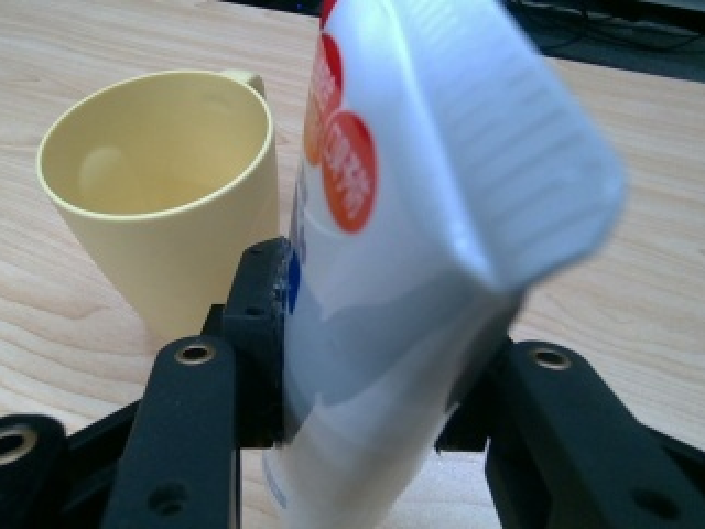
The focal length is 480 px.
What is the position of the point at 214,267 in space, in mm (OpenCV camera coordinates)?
(-52, 1, 175)

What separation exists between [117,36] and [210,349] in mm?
447

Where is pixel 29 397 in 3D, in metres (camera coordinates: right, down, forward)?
(-0.150, 0.062, 0.208)

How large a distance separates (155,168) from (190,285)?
7.5 cm

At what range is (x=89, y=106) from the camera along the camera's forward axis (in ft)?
0.60

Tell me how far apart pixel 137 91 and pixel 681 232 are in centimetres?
29.2

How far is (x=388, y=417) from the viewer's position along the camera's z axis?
0.218 feet

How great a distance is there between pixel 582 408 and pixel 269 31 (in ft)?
1.41

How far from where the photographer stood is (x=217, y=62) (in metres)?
0.39

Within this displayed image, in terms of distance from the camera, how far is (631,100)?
0.36 metres

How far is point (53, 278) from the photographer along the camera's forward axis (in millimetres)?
249

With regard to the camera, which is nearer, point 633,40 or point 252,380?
point 252,380

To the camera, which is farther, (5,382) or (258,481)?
(5,382)

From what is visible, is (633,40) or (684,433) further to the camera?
(633,40)

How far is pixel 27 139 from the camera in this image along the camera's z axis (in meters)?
0.32

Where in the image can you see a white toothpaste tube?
(413, 254)

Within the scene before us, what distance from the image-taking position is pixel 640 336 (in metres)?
0.24

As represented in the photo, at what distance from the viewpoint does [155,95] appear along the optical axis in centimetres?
19.8
